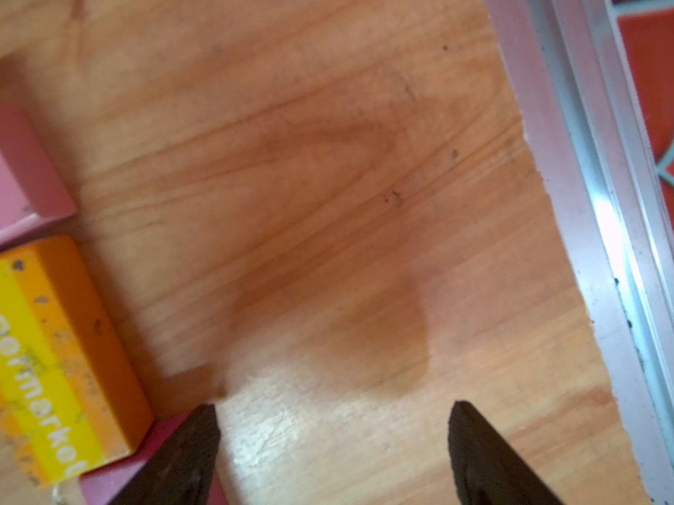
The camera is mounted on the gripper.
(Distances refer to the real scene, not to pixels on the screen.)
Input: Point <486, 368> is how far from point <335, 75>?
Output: 4 inches
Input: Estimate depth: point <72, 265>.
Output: 4 inches
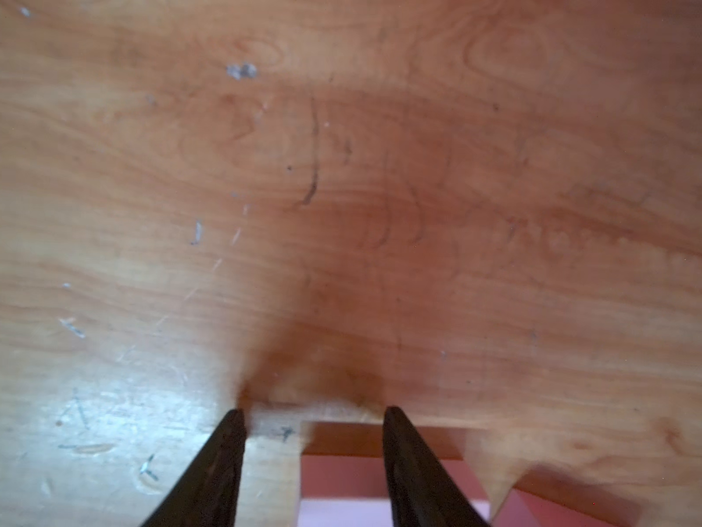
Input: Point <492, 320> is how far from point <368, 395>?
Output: 2 inches
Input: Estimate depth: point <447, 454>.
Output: 4 inches
